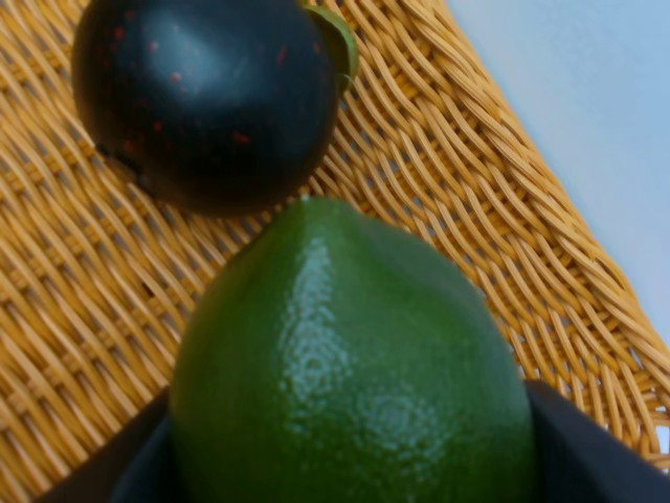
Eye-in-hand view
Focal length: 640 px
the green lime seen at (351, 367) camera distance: 9.1 cm
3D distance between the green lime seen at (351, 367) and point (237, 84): 6.5 cm
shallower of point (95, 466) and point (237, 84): point (95, 466)
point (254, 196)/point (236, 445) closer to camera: point (236, 445)
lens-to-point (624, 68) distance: 21.8 cm
